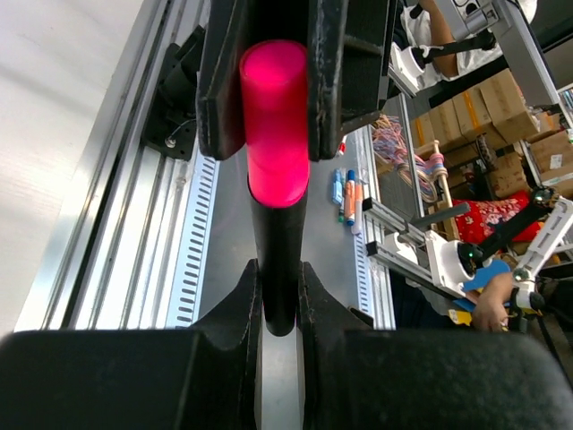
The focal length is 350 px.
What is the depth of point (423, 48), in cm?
128.1
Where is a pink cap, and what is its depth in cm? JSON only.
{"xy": [273, 66], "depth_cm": 6.9}
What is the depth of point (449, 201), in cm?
215.5
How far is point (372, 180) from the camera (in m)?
0.891
